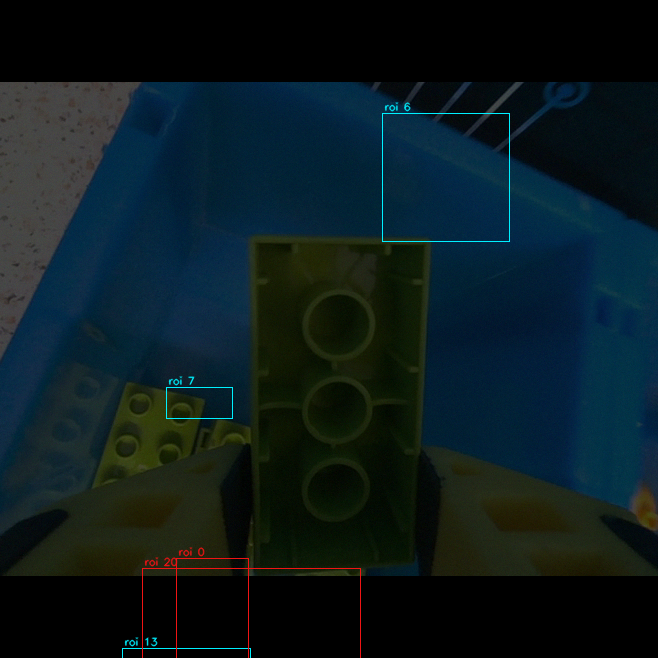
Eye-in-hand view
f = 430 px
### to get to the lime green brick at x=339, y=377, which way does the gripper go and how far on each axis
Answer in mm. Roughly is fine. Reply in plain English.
1 millimeter right, 23 millimeters up and 2 millimeters forward, relative to the hand.

